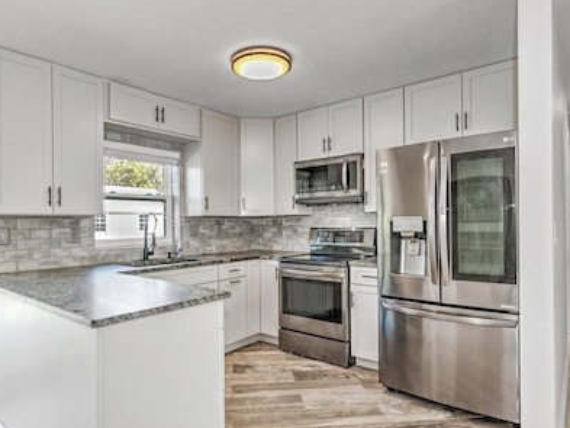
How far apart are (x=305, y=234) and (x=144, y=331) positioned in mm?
2998

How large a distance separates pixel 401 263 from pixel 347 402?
1012mm

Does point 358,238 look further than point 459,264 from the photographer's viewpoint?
Yes

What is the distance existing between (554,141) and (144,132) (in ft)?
10.1

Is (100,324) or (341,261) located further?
(341,261)

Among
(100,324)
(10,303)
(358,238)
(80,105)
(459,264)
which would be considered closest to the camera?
(100,324)

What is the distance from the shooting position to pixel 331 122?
3.88m

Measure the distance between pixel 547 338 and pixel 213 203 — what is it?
9.73 ft

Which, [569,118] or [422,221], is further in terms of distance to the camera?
[569,118]

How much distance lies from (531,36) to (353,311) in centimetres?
226

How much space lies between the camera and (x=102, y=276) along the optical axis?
2582mm

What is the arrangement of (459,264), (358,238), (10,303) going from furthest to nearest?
(358,238) > (459,264) > (10,303)

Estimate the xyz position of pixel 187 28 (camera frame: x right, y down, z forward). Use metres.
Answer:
(-0.56, -1.07, 2.37)

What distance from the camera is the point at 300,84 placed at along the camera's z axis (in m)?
3.36

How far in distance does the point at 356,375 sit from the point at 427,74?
2.40 metres

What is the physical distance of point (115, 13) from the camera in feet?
7.20

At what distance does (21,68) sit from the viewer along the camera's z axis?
267 centimetres

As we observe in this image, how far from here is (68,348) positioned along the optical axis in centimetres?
159

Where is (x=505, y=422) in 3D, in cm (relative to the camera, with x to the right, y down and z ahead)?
(134, 127, 244)

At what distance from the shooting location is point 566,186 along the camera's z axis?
3.52 metres

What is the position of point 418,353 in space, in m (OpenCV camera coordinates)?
(0.89, 0.93, 2.67)

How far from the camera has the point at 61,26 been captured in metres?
2.32

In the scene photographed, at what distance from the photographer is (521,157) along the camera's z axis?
6.03 feet
